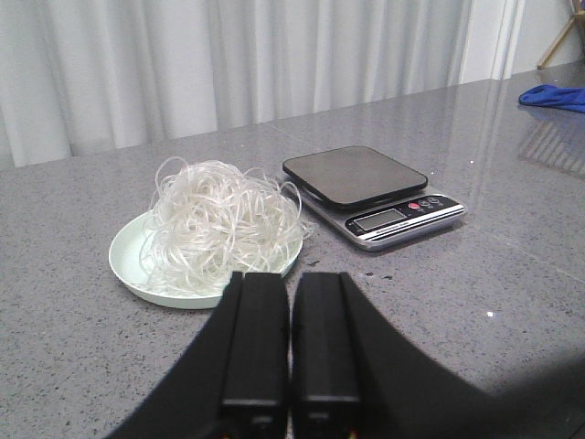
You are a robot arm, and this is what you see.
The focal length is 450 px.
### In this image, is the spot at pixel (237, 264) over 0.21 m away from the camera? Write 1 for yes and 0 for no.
1

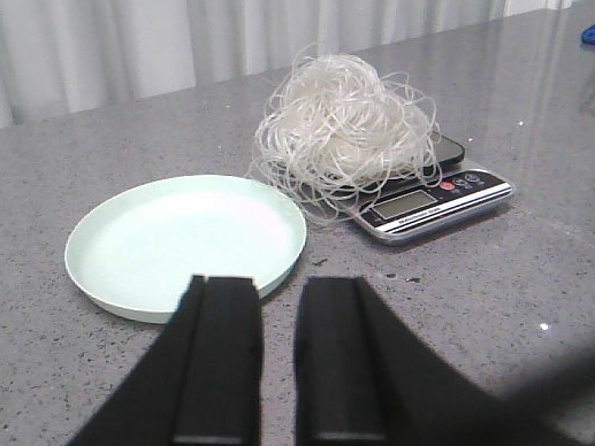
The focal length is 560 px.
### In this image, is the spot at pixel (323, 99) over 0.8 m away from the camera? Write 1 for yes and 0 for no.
0

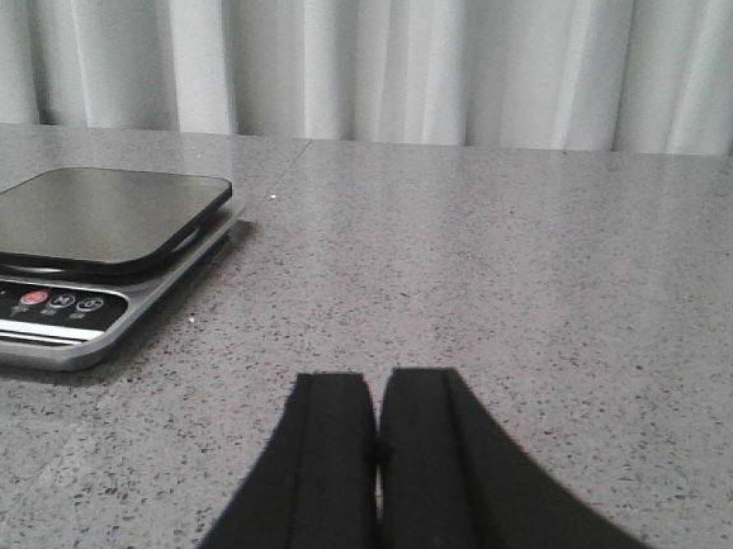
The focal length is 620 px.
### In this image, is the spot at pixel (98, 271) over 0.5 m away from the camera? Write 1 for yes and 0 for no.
0

